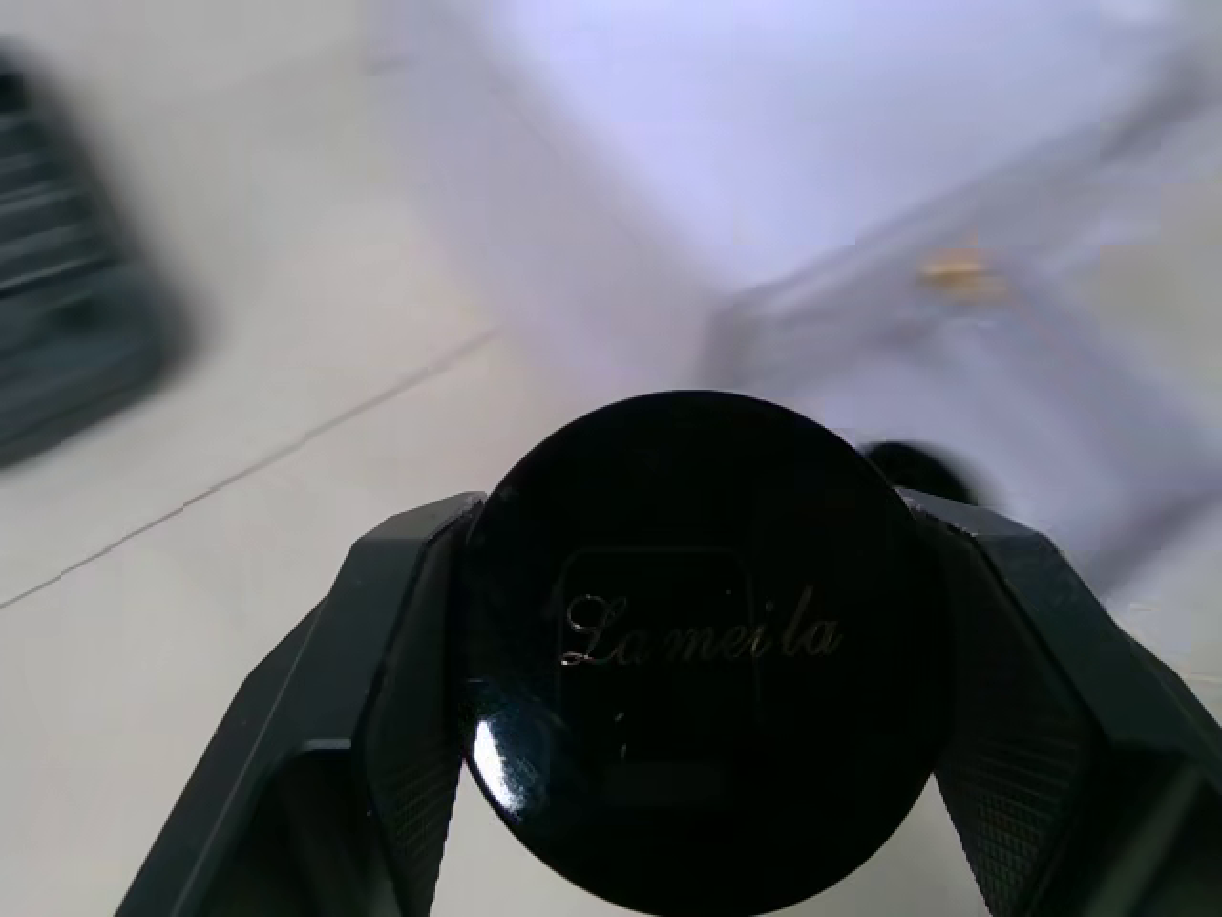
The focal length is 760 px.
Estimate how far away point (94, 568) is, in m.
0.247
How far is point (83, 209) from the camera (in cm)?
29.3
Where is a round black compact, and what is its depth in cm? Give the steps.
Position in the image: (701, 635)
Edge pixels: (451, 654), (949, 654)
Span in pixels = 949 - 451 = 498 px
True span ≈ 5.0 cm
Distance = focal length * true span / span in pixels = 760 * 5.0 / 498 = 7.6 cm
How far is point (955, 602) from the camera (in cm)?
7.5
